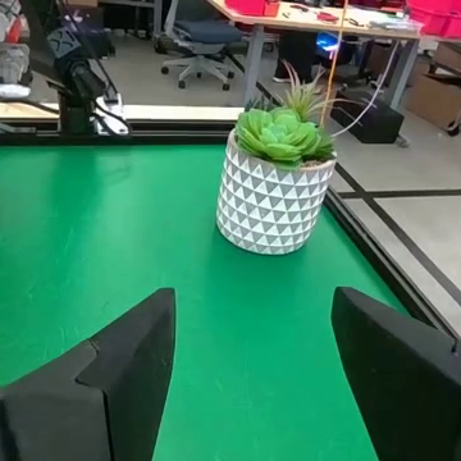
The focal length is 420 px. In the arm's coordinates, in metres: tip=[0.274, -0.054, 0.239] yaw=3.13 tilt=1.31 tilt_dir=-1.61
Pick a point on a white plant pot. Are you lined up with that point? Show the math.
White plant pot: at (277, 173)
Where the gripper would land if it went straight down: below the picture
Error right in the picture ≈ 0.070 m
Error up in the picture ≈ 0.318 m
Picture right, in the arm's axes = (cos(yaw), sin(yaw)) = (cos(3.13), sin(3.13)) = (-1.000, 0.012)
Picture up, in the arm's axes = (-sin(yaw), cos(yaw)) = (-0.012, -1.000)
Move = error right × picture right + error up × picture up = 0.070 × (-1.000, 0.012) + 0.318 × (-0.012, -1.000) = (-0.074, -0.317) m
Target = tip + move = (0.274, -0.054) + (-0.074, -0.317) = (0.200, -0.371) m
Distance to move = √((-0.074)² + (-0.317)²) = 0.326 m
Lined up (within 0.02 m)? 0.326 ≥ 0.02, so no
